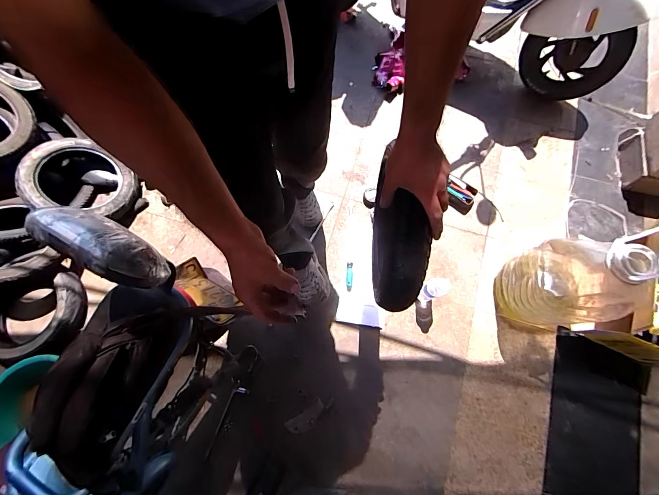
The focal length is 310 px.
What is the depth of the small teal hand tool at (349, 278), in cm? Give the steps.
Edges: (350, 262), (349, 291)
Physical span parallel to the image plane: about 11.3 cm
Apparent span = sqrt((350 - 349)^2 + (291 - 262)^2) = 29 px
Depth = focal length * physical span / apparent span = 310 * 11.3 / 29 = 120.8 cm
